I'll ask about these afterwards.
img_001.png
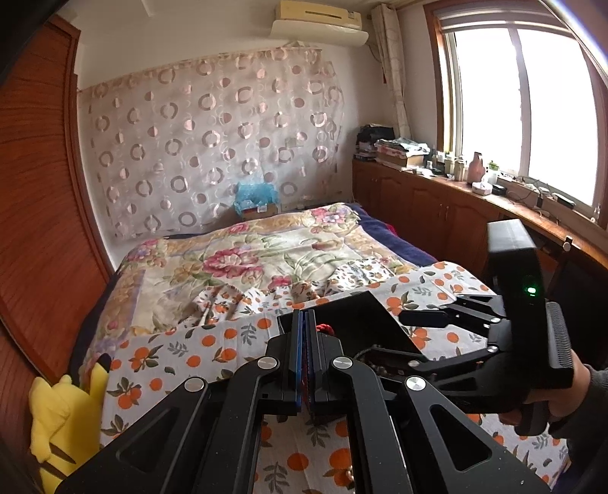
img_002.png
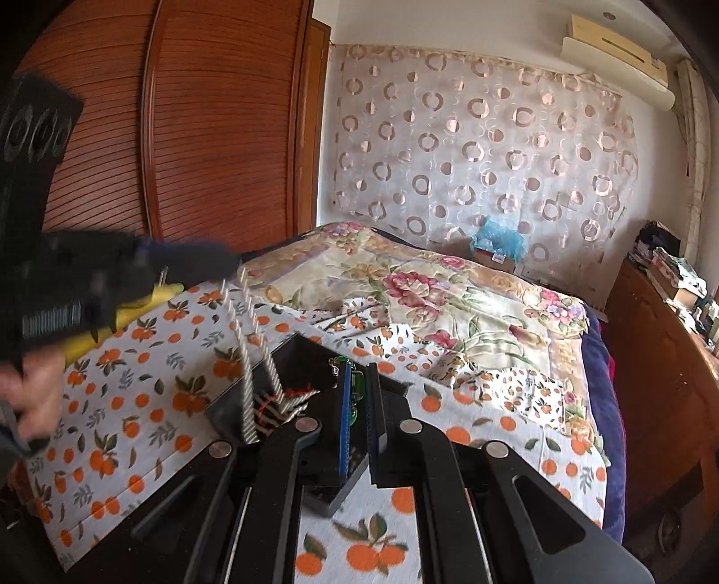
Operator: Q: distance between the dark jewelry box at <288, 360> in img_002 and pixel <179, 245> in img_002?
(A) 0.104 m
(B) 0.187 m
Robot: (B) 0.187 m
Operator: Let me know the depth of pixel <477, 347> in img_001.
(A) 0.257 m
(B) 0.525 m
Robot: (A) 0.257 m
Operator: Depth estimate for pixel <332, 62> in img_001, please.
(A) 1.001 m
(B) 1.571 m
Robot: (B) 1.571 m
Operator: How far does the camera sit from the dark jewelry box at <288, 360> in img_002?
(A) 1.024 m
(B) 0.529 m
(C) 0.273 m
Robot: (C) 0.273 m
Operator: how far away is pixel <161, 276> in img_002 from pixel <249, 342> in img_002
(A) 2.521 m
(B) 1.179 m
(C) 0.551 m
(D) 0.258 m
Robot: (D) 0.258 m
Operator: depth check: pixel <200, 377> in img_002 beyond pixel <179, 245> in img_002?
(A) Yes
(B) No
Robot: (A) Yes
